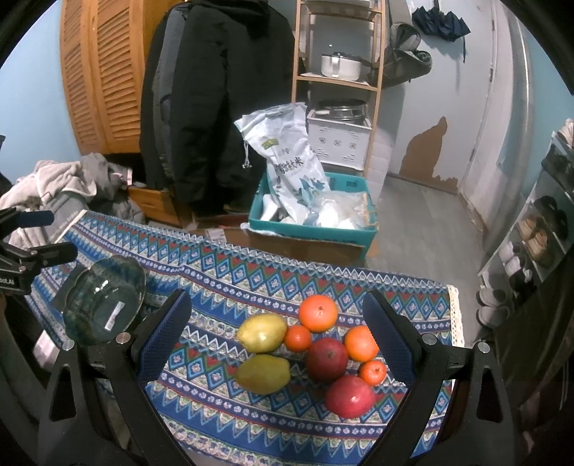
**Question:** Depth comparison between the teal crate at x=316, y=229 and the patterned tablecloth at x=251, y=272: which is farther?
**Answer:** the teal crate

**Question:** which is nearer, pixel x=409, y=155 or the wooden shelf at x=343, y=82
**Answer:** the wooden shelf at x=343, y=82

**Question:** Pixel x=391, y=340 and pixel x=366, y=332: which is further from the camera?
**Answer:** pixel x=366, y=332

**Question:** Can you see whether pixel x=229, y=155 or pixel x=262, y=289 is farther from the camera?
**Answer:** pixel x=229, y=155

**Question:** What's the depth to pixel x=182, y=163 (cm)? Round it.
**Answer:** about 62 cm

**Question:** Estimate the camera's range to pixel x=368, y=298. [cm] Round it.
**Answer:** about 10 cm

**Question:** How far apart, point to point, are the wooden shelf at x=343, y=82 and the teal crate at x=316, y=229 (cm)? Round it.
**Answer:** about 51 cm

